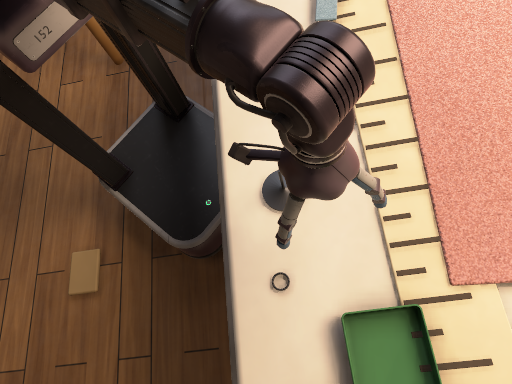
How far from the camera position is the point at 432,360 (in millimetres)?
580

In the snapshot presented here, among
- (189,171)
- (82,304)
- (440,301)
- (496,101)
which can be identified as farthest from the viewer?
(82,304)

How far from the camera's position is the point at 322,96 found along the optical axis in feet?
0.844

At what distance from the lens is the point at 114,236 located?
62.44 inches

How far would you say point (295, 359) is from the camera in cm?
63.8

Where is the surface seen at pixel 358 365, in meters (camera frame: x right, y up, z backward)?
(0.169, -0.287, -0.612)

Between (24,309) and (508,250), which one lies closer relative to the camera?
(508,250)

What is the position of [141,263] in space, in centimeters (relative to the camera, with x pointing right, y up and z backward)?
(-47.0, -29.4, -152.0)

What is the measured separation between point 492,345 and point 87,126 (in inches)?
71.83

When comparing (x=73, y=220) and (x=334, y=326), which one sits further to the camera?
(x=73, y=220)

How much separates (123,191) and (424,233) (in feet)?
3.476

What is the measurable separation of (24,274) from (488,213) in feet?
5.645

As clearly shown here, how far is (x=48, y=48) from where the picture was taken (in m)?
0.624

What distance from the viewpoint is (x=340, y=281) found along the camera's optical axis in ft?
2.204

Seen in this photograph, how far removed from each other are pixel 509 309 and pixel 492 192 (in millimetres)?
202

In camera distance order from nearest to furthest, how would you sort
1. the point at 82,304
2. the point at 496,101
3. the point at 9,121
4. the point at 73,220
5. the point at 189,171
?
1. the point at 496,101
2. the point at 189,171
3. the point at 82,304
4. the point at 73,220
5. the point at 9,121

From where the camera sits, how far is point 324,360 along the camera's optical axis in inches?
24.78

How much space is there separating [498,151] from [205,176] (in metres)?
0.901

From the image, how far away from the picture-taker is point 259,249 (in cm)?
71.9

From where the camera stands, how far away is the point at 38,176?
5.809 ft

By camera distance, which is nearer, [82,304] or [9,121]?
[82,304]

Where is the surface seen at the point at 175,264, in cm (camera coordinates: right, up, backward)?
(-32.5, -29.3, -149.4)

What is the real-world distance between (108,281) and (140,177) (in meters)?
0.476
